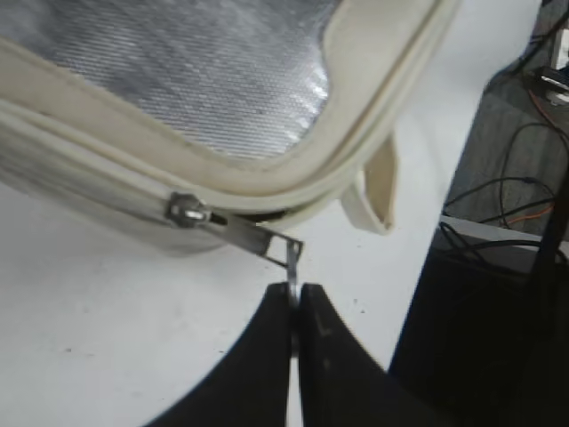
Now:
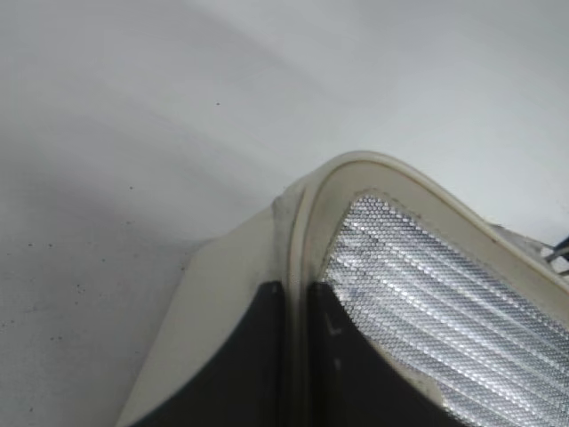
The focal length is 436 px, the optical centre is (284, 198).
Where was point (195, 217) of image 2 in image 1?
out of view
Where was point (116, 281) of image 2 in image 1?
out of view
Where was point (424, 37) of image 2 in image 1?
out of view
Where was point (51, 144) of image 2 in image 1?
out of view
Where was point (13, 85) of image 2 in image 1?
out of view
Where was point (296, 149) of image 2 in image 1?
out of view
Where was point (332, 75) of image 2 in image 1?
out of view
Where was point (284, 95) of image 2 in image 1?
out of view
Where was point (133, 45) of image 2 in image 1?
out of view
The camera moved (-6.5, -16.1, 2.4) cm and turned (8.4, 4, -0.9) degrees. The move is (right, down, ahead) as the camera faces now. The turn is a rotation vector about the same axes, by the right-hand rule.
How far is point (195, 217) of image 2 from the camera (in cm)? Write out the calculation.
Same point in image 1: out of view, so can't triangulate
Depth ≈ 25.7 cm
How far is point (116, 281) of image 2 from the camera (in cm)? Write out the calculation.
Same point in image 1: out of view, so can't triangulate
Depth ≈ 23.3 cm
